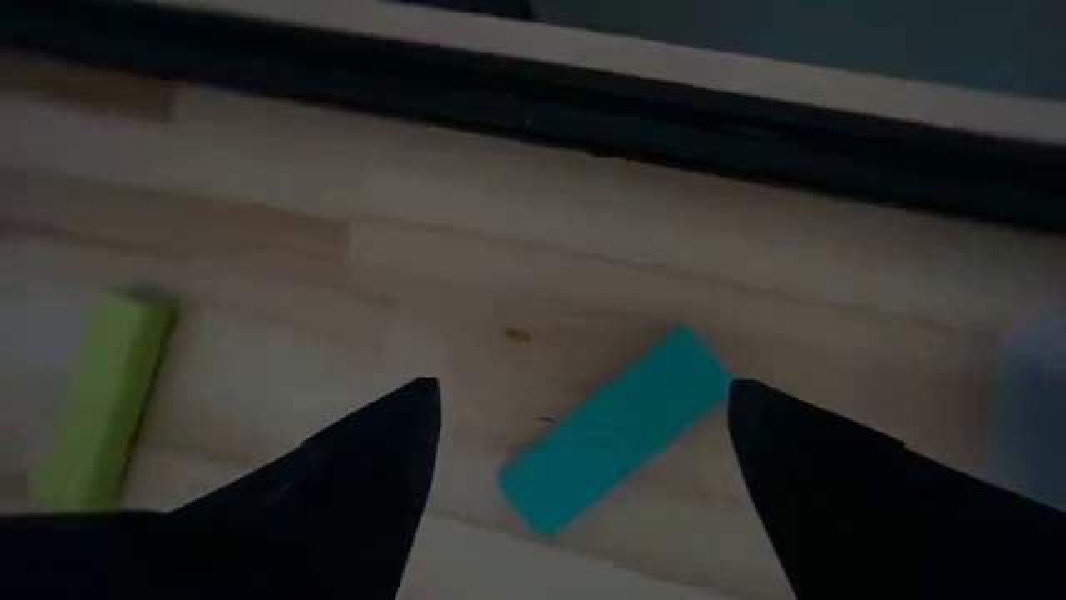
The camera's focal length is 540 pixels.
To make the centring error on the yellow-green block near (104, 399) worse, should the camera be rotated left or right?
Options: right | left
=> right
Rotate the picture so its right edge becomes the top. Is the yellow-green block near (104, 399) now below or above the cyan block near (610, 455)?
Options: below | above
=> below
